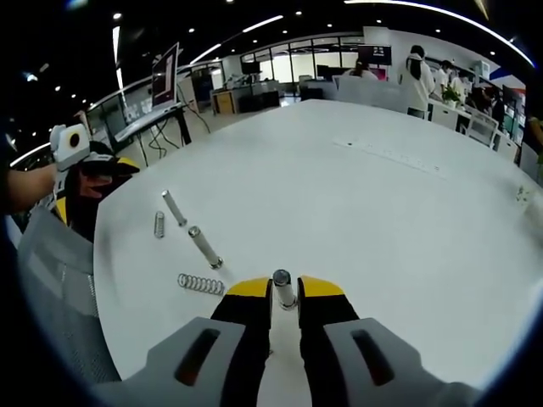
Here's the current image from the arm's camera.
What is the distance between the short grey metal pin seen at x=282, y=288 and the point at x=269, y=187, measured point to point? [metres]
0.193 m
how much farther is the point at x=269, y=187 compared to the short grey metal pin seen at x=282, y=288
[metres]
0.173 m
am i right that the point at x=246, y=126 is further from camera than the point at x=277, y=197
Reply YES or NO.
YES
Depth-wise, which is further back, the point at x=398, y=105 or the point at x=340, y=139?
The point at x=398, y=105
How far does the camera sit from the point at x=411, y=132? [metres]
0.460 m
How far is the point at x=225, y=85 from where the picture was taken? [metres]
4.421 m
